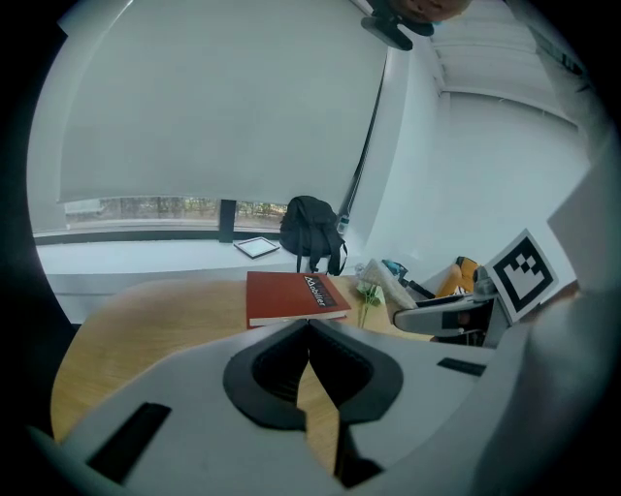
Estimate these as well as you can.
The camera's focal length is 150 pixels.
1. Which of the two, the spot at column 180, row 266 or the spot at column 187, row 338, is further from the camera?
the spot at column 180, row 266
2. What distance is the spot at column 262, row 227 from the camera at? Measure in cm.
92 cm
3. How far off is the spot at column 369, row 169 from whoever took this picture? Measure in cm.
99 cm
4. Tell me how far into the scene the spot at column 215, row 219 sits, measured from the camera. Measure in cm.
72 cm
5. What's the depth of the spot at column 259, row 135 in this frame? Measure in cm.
56 cm
